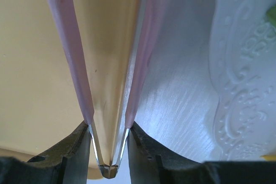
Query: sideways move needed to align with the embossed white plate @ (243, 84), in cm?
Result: 8.0 to the right
